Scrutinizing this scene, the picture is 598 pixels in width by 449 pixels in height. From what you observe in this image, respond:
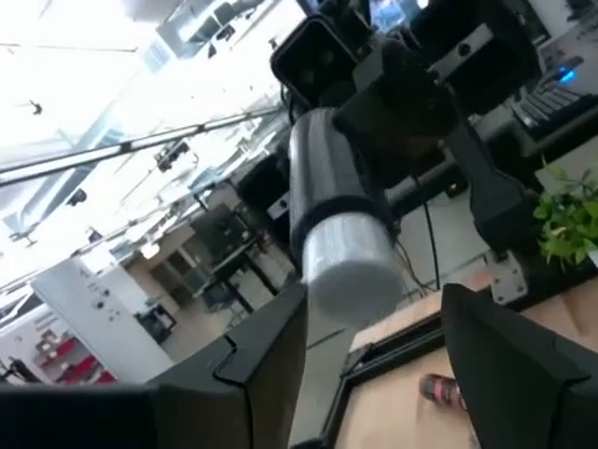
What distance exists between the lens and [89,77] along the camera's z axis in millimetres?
3817

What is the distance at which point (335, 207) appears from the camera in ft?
0.378

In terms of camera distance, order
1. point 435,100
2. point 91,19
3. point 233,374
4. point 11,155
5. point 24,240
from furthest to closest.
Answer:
point 24,240 → point 11,155 → point 91,19 → point 435,100 → point 233,374

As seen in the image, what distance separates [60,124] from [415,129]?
4588mm

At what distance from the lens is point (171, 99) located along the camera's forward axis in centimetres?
440.6

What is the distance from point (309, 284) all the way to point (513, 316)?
48 mm

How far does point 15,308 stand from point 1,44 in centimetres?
291.4

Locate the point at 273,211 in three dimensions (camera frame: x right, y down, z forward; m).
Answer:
(-0.016, -0.009, 0.274)

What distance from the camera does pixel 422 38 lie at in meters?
0.217

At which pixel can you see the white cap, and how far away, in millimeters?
(343, 256), 101 millimeters

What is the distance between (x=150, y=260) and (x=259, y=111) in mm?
2171

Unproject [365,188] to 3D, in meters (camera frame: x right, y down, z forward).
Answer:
(0.020, -0.011, 0.120)

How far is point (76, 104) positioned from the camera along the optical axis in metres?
3.994

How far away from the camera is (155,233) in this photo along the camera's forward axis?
16.176 ft

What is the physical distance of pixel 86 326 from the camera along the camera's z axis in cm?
484.1

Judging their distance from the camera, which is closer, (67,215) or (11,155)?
(11,155)

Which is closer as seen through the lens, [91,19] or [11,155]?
[91,19]

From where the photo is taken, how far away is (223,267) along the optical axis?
15.234 ft
